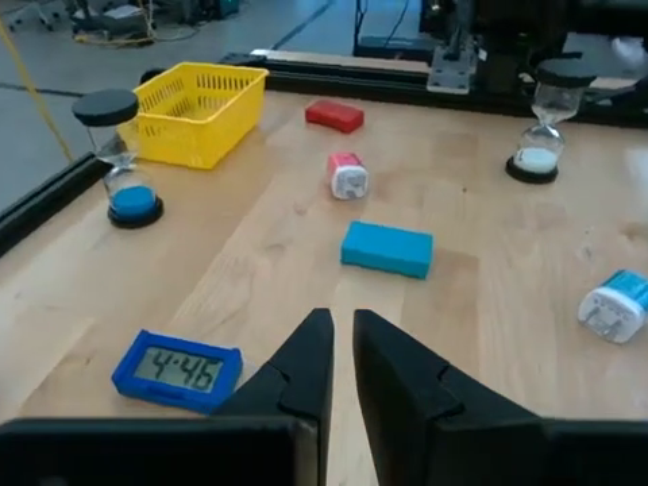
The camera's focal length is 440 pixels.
**Which of the spot at pixel (451, 108) and the spot at pixel (131, 180) is at the front, depth-wise?**
The spot at pixel (131, 180)

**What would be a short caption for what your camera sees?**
Small objects on a wooden tabletop

**closer one? the blue clock at (176, 366) / the spot at pixel (312, 220)**
The blue clock at (176, 366)

**How long would a straight line from the spot at pixel (451, 108) to the blue clock at (176, 366) be? Report lengths in meters.**
About 0.456m

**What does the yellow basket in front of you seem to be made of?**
It seems to be made of plastic.

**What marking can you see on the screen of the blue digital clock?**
The screen shows the dark digits 4:46.

**In this picture, how far from the camera is the spot at pixel (173, 76)? Report lengths in meters.**
About 0.489m

